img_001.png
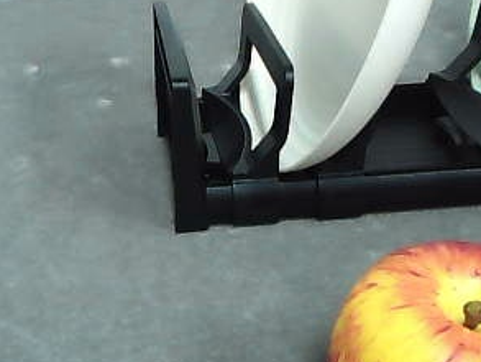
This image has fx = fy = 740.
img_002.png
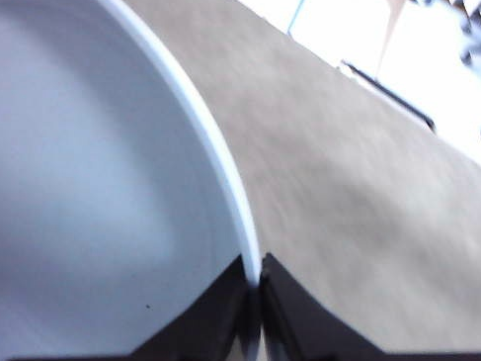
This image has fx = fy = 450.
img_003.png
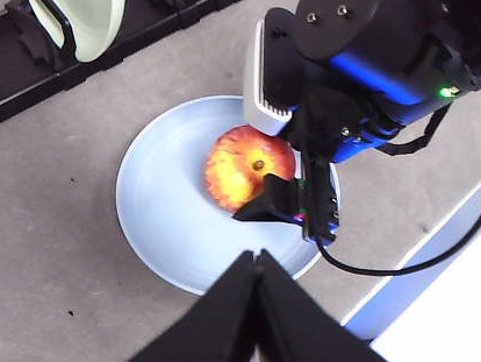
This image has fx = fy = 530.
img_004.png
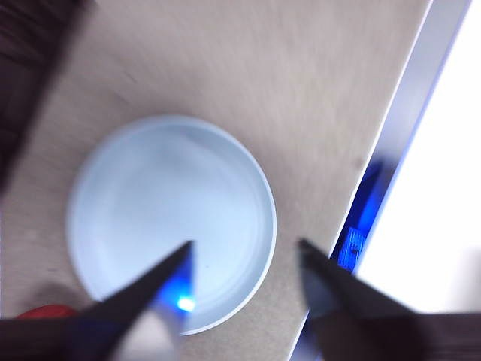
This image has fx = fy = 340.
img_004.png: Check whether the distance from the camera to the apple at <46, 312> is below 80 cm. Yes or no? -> Yes
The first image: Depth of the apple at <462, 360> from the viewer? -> 21.2 cm
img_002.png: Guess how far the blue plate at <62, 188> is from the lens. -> 16.3 cm
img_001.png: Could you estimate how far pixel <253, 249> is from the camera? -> 35.4 cm
